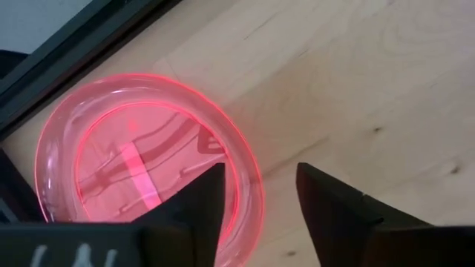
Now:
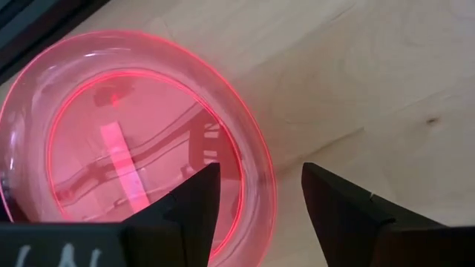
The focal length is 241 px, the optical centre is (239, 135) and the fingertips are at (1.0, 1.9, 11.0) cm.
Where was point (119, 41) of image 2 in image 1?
[132, 81]
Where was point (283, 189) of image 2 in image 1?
[269, 188]
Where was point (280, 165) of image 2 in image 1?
[265, 169]
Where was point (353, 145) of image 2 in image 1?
[320, 151]
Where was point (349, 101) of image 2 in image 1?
[315, 118]
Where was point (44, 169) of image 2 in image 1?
[74, 182]
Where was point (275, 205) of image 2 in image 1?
[264, 201]
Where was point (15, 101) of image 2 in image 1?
[51, 133]
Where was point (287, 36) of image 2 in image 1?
[266, 70]
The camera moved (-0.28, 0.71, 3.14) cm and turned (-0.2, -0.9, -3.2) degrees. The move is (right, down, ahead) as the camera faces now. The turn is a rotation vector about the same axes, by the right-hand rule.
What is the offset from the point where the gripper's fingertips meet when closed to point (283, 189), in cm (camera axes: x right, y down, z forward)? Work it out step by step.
Match in image 1: (269, 188)
Lens distortion: small
Without the rotation = (269, 188) rotated by (0.2, 0.9, 3.2) degrees = (270, 189)
Shift in x = 270 - 283 = -13 px
Pixels from centre = 270 - 239 = 31 px
Depth = (focal length * move right - pixels from centre * move ahead) / shift = (241 * (-0.28) - 31 * 3.14) / (-13) = (-67.48 - 97.34) / (-13) = -164.82 / (-13) = 12.7 cm
Right of the camera = (x - centre x) * depth / focal length = (283 - 239) * 12.7 / 241 = 2.3 cm
Down from the camera = (y - centre y) * depth / focal length = (189 - 135) * 12.7 / 241 = 2.8 cm
From the fingertips = (right, down, depth) - fingertips = (2.3, 2.8, 12.7) - (1.0, 1.9, 11.0) = (1.3, 0.9, 1.7) cm
Between the fingers? maybe
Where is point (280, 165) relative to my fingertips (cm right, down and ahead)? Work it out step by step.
Match in image 1: (265, 169)
Lens distortion: small
Without the rotation = (265, 169) rotated by (0.2, 0.9, 3.2) degrees = (267, 170)
Shift in x = 267 - 280 = -13 px
Pixels from centre = 267 - 239 = 28 px
Depth = (focal length * move right - pixels from centre * move ahead) / shift = (241 * (-0.28) - 28 * 3.14) / (-13) = (-67.48 - 87.92) / (-13) = -155.4 / (-13) = 12.0 cm
Right of the camera = (x - centre x) * depth / focal length = (280 - 239) * 12.0 / 241 = 2.0 cm
Down from the camera = (y - centre y) * depth / focal length = (165 - 135) * 12.0 / 241 = 1.5 cm
From the fingertips = (right, down, depth) - fingertips = (2.0, 1.5, 12.0) - (1.0, 1.9, 11.0) = (1.0, -0.4, 1.0) cm
Between the fingers? maybe
